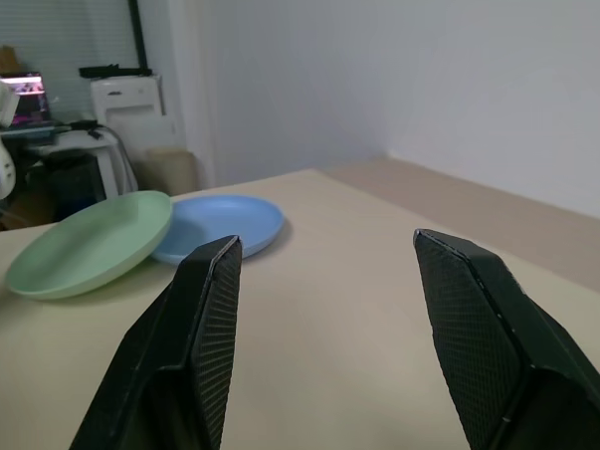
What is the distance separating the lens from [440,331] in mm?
86

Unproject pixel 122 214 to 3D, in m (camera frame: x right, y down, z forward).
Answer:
(-0.240, -0.014, 0.526)

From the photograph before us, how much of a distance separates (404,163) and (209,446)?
805 mm

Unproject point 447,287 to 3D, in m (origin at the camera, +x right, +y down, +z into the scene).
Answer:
(0.030, 0.013, 0.082)

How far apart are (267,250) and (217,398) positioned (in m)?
0.419

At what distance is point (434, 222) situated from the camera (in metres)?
0.542

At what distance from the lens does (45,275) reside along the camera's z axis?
426 mm

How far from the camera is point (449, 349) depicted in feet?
0.266

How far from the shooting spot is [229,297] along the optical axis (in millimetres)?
84

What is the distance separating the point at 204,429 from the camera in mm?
64

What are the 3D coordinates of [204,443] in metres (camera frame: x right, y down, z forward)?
(-0.016, 0.037, 0.066)

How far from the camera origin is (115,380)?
59mm

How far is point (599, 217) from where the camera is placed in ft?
1.751

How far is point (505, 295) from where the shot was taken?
0.067 metres
